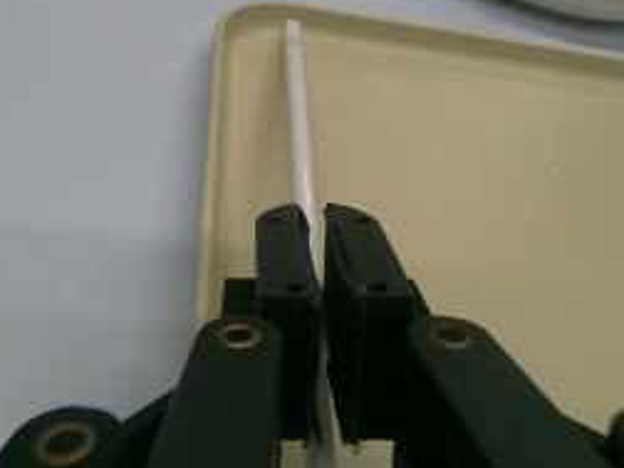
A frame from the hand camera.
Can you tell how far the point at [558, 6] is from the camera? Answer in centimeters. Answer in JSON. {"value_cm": 33.3}
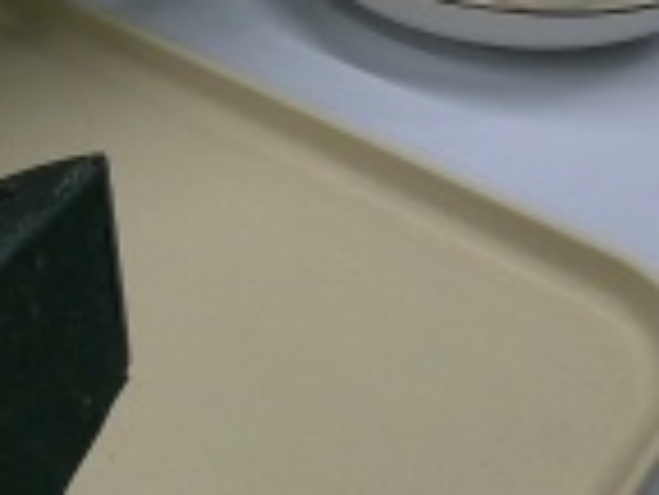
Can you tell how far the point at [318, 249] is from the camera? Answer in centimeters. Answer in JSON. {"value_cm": 25.4}
